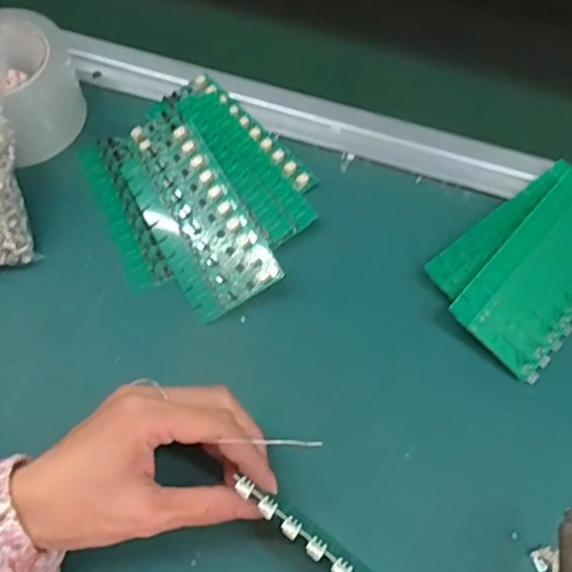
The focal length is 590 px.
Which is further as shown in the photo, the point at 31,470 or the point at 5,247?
the point at 5,247

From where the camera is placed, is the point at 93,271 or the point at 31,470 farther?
the point at 93,271

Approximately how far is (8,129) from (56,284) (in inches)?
4.25

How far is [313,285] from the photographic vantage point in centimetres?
38.7

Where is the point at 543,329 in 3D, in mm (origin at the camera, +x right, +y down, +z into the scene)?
(159, 27, 379)

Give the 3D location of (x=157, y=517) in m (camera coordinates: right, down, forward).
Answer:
(-0.061, 0.108, 0.273)

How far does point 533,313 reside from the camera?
0.379 metres

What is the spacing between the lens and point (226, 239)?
38.9 centimetres

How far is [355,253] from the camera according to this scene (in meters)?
0.398

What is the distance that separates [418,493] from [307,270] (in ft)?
0.497

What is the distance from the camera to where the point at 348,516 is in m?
0.354

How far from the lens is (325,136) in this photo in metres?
0.463

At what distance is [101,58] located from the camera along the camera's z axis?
0.478 meters

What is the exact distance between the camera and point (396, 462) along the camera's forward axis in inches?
14.11

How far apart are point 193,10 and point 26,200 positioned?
1.115 feet

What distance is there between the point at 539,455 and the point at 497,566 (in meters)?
0.067

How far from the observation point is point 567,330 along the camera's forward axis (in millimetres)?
384

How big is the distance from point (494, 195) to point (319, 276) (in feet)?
0.498

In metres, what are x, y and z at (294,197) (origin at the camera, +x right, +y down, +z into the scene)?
(0.004, -0.064, 0.418)

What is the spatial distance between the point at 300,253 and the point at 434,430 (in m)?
0.139
